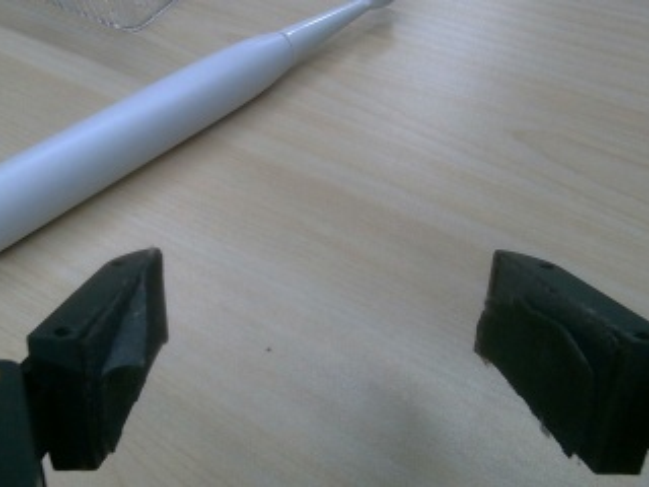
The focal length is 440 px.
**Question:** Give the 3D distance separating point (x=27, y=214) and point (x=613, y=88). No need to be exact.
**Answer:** approx. 271 millimeters

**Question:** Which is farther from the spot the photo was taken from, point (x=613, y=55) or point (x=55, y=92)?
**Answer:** point (x=613, y=55)

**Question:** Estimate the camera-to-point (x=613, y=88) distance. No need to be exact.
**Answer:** approx. 232 millimeters

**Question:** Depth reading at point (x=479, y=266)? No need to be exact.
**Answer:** approx. 168 millimeters

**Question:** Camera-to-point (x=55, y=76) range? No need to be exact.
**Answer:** approx. 200 millimeters

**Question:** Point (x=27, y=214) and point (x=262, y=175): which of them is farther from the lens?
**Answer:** point (x=262, y=175)

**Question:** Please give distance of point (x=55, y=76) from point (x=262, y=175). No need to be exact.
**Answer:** approx. 118 millimeters

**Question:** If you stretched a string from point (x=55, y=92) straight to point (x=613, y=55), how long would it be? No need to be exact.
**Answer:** approx. 284 millimeters

